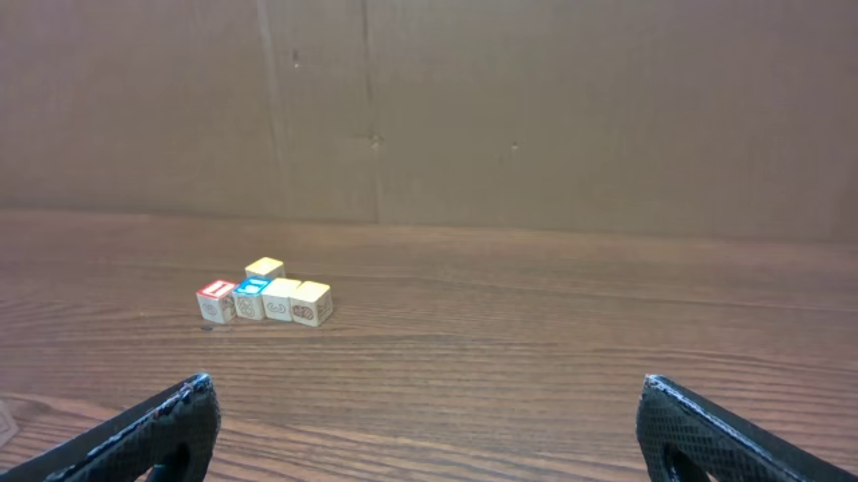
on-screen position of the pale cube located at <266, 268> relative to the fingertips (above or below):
above
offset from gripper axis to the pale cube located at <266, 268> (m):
left: 0.18, down: 0.15
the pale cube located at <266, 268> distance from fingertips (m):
0.41
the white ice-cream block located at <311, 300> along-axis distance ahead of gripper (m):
0.28
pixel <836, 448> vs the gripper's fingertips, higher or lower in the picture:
lower
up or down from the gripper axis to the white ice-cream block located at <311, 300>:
down
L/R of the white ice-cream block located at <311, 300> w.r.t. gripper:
left
